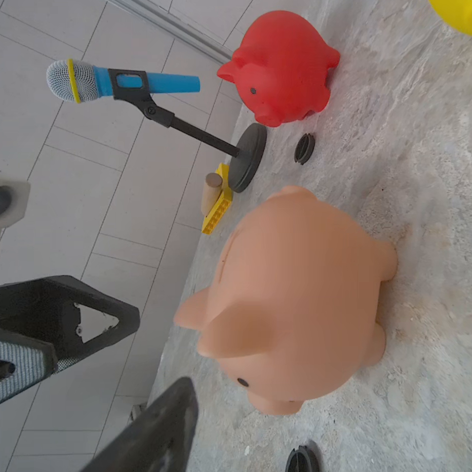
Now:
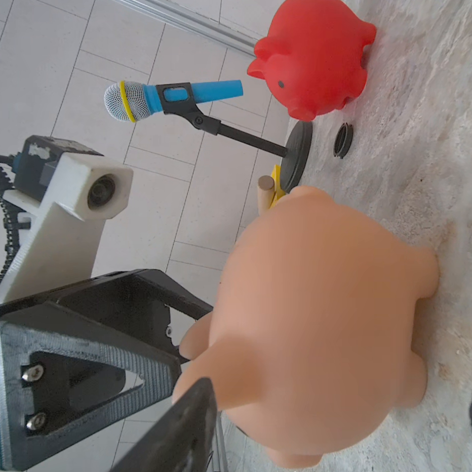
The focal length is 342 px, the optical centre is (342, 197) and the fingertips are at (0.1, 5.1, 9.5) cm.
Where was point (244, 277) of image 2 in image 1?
[249, 256]
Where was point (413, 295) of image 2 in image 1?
[379, 277]
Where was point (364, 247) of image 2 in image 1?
[351, 236]
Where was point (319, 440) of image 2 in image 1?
[303, 388]
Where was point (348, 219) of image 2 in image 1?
[332, 214]
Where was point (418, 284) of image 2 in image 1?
[383, 270]
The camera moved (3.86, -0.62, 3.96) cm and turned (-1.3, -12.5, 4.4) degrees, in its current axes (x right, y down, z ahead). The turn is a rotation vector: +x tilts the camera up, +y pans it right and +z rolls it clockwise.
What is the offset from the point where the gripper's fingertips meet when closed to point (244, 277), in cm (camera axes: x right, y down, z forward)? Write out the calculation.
Match in image 1: (249, 256)
Lens distortion: small
Corrected for the turn = (249, 256) rotated by (1.3, 12.5, -4.4) degrees = (330, 250)
Shift in x = 330 − 244 = 86 px
Pixels from centre = 330 − 342 = -12 px
Depth = (focal length × move right − pixels from centre × move ahead) ÷ shift = (342 × 3.86 − (-12) × 3.96) ÷ 86 = (1320.12 − (-47.52)) ÷ 86 = 1367.64 ÷ 86 = 15.9 cm
Right of the camera ≈ -4.6 cm
Down from the camera ≈ 3.5 cm
Offset = (right, down, depth) − fingertips = (-4.6, 3.5, 15.9) − (0.1, 5.1, 9.5) = (-4.7, -1.6, 6.4) cm
Between the fingers? no
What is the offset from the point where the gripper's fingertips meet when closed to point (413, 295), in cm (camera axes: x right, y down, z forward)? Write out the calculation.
Match in image 1: (379, 277)
Lens distortion: small
Corrected for the turn = (379, 277) rotated by (1.3, 12.5, -4.4) degrees = (463, 267)
Shift in x = 463 − 413 = 50 px
Pixels from centre = 463 − 342 = 121 px
Depth = (focal length × move right − pixels from centre × move ahead) ÷ shift = (342 × 3.86 − 121 × 3.96) ÷ 50 = (1320.12 − 479.16) ÷ 50 = 840.96 ÷ 50 = 16.8 cm
Right of the camera ≈ 3.5 cm
Down from the camera ≈ 4.4 cm
Offset = (right, down, depth) − fingertips = (3.5, 4.4, 16.8) − (0.1, 5.1, 9.5) = (3.4, -0.7, 7.3) cm
Between the fingers? no
